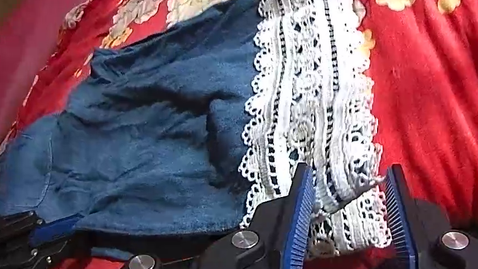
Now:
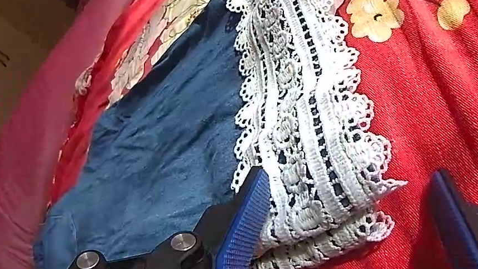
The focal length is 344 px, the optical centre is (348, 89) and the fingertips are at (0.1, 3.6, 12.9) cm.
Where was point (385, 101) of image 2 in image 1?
[394, 45]
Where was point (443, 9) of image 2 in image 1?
out of view
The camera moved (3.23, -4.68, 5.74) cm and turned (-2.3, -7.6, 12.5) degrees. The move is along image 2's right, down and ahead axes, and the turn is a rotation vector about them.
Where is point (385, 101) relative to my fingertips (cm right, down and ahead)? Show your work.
Same point in image 1: (394, 45)
Lens distortion: small
Corrected for the turn = (394, 45) rotated by (2.3, 7.6, -12.5) degrees = (429, 15)
Shift in y = 15 - 101 = -86 px
Pixels from centre = 15 - 89 = -74 px
Depth = (focal length * move down - pixels from centre * move ahead) / shift = (344 * (-4.68) - (-74) * 5.74) / (-86) = (-1609.92 - (-424.76)) / (-86) = -1185.16 / (-86) = 13.8 cm
Right of the camera = (x - centre x) * depth / focal length = (385 - 348) * 13.8 / 344 = 1.5 cm
Down from the camera = (y - centre y) * depth / focal length = (101 - 89) * 13.8 / 344 = 0.5 cm
From the fingertips = (right, down, depth) - fingertips = (1.5, 0.5, 13.8) - (0.1, 3.6, 12.9) = (1.4, -3.1, 0.9) cm
If I closed now, would that point be between the fingertips? no
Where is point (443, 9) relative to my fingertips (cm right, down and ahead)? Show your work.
Same point in image 1: out of view, so can't triangulate
Depth by eye ≈ 14.4 cm
Right of the camera ≈ 4.2 cm
Down from the camera ≈ -3.5 cm
From the fingertips = (right, down, depth) - fingertips = (4.2, -3.5, 14.4) - (0.1, 3.6, 12.9) = (4.1, -7.1, 1.5) cm
If I closed now, would that point be between the fingertips? no
